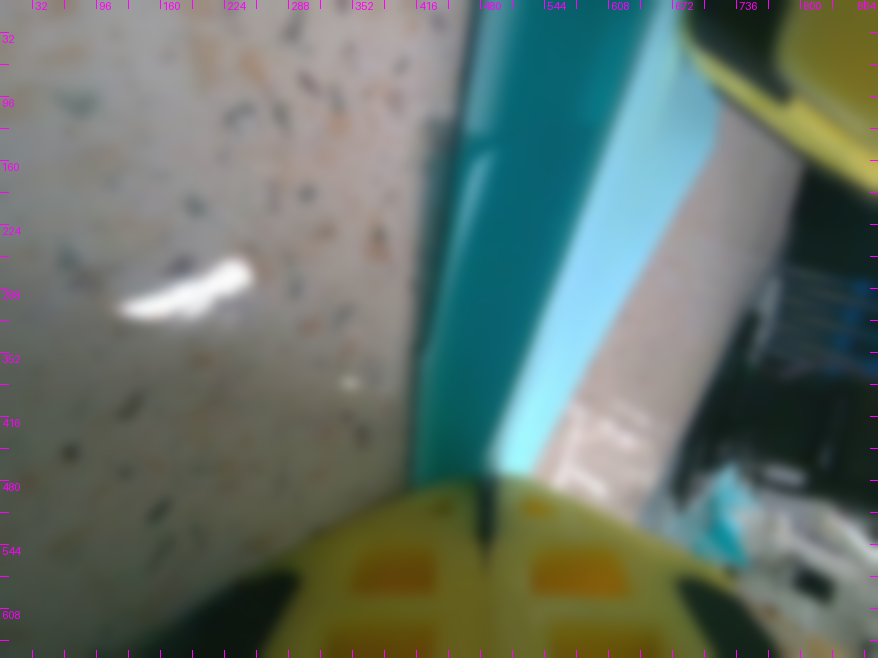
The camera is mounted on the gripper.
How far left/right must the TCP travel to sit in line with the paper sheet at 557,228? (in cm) Roughly 0.8 centimeters right for the paper sheet at 557,228.
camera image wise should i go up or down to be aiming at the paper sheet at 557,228 Needs to go up.
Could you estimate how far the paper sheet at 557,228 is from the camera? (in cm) 7.0 centimeters or so.
